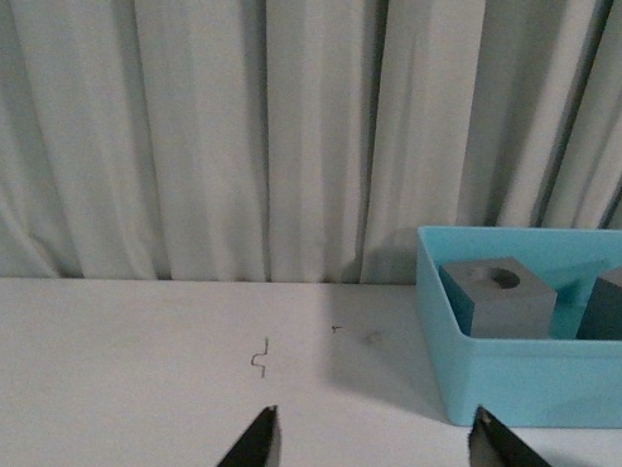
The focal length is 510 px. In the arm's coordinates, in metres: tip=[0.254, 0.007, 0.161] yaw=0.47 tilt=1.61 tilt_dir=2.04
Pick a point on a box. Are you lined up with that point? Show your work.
Box: pixel (559, 380)
Going straight down, the gripper lands: below the image
Offset right in the image ≈ 0.201 m
Offset up in the image ≈ 0.260 m
Image right, in the arm's axes = (cos(yaw), sin(yaw)) = (cos(0.47), sin(0.47)) = (0.892, 0.453)
Image up, in the arm's axes = (-sin(yaw), cos(yaw)) = (-0.453, 0.892)
Move = offset right × image right + offset up × image up = 0.201 × (0.892, 0.453) + 0.260 × (-0.453, 0.892) = (0.062, 0.323) m
New position = tip + move = (0.254, 0.007) + (0.062, 0.323) = (0.316, 0.330) m
Distance to move = √(0.062² + 0.323²) = 0.329 m
Lined up (within 0.02 m)? 0.329 ≥ 0.02, so no
